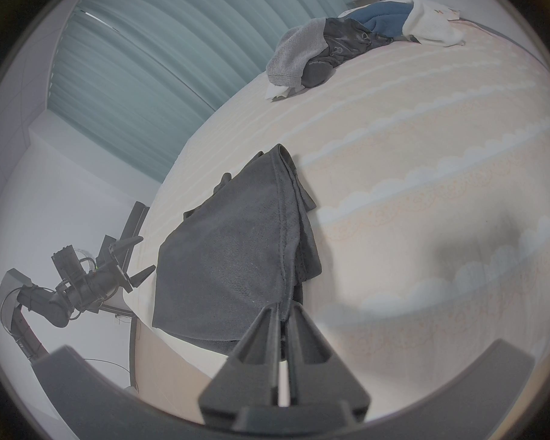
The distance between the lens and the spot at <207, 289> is 0.139 metres.
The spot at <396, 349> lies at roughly 0.055 metres from the camera.
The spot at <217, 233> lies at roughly 0.159 metres from the camera.
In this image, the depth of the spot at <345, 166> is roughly 0.130 metres.
